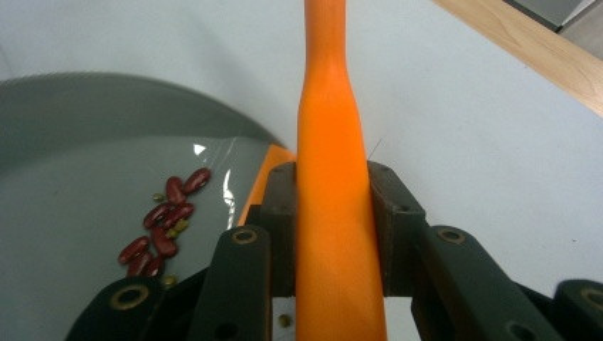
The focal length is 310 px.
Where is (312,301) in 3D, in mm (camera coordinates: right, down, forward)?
(3, 32, 74)

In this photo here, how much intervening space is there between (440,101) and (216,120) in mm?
141

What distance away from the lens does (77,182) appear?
0.515 ft

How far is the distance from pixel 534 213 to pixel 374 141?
9.3 cm

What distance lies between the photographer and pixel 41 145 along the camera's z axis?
16.0 centimetres

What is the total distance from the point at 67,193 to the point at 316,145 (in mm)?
134

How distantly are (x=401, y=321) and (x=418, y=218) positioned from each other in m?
0.07

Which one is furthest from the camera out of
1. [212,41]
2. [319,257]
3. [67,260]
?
[212,41]

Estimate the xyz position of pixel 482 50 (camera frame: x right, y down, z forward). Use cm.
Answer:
(13.5, -8.9, 22.8)

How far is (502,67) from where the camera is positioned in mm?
220

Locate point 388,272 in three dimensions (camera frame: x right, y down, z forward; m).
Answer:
(0.022, 0.026, 0.079)

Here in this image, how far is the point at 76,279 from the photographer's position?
5.32 inches

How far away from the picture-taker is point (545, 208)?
0.17 m

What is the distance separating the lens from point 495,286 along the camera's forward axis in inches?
2.18

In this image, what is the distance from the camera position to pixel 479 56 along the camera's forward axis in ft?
0.74

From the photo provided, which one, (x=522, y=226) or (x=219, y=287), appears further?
(x=522, y=226)

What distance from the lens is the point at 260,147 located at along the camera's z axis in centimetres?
17.4

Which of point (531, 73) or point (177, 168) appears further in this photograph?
point (531, 73)

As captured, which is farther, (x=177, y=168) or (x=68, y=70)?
(x=68, y=70)

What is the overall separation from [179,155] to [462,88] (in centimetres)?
18.5

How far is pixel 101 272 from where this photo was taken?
0.14 meters

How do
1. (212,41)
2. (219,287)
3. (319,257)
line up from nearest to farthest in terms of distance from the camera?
(219,287)
(319,257)
(212,41)

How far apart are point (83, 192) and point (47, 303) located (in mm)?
52
